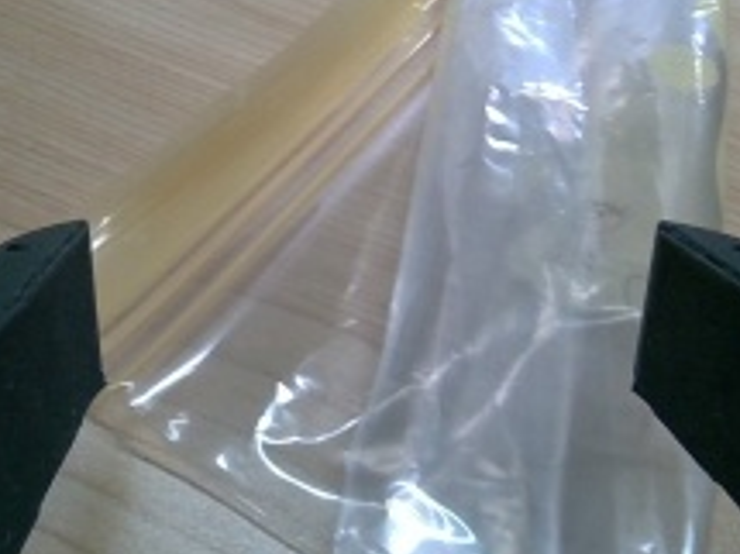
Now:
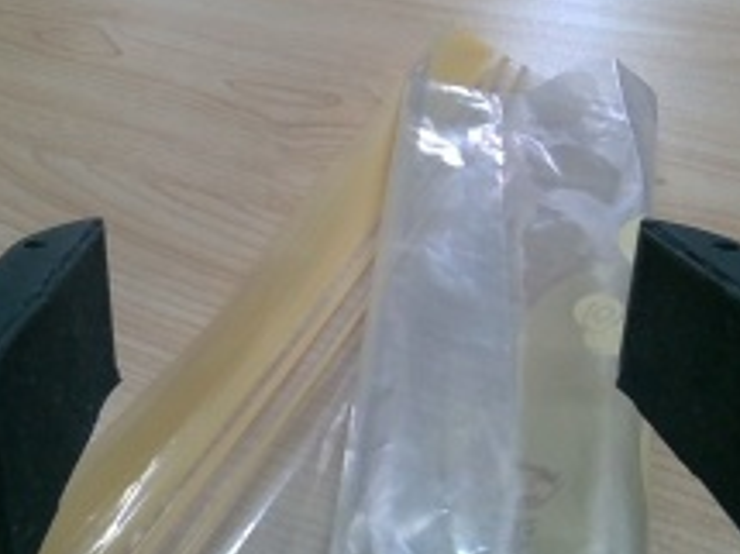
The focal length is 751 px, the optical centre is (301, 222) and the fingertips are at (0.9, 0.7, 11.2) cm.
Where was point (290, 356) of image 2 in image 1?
[356, 99]
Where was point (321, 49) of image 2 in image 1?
out of view
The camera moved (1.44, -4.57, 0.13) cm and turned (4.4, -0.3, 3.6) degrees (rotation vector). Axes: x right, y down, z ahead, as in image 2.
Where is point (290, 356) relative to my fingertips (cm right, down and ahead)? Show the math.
Same point in image 1: (356, 99)
Lens distortion: small
Without the rotation = (356, 99) rotated by (-4.4, 0.3, -3.6) degrees = (353, 154)
Disparity in y = 154 − 356 = -202 px
Pixels from centre = 154 − 222 = -68 px
Depth = (focal length × move down − pixels from centre × move ahead) ÷ disparity = (751 × (-4.57) − (-68) × 0.13) ÷ (-202) = (-3432.07 − (-8.84)) ÷ (-202) = -3423.23 ÷ (-202) = 16.9 cm
Right of the camera = (x − centre x) × depth ÷ focal length = (290 − 301) × 16.9 ÷ 751 = -0.2 cm
Down from the camera = (y − centre y) × depth ÷ focal length = (356 − 222) × 16.9 ÷ 751 = 3.0 cm
Offset = (right, down, depth) − fingertips = (-0.2, 3.0, 16.9) − (0.9, 0.7, 11.2) = (-1.1, 2.3, 5.7) cm
Would closing now pinch that exact spot? no
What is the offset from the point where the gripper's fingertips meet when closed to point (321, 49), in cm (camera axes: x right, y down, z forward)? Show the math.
Same point in image 1: out of view, so can't triangulate
Depth by eye ≈ 24.9 cm
Right of the camera = (x − centre x) × depth ÷ focal length = (321 − 301) × 24.9 ÷ 751 = 0.7 cm
Down from the camera = (y − centre y) × depth ÷ focal length = (49 − 222) × 24.9 ÷ 751 = -5.7 cm
Offset = (right, down, depth) − fingertips = (0.7, -5.7, 24.9) − (0.9, 0.7, 11.2) = (-0.2, -6.4, 13.7) cm
Would closing now pinch that exact spot? no
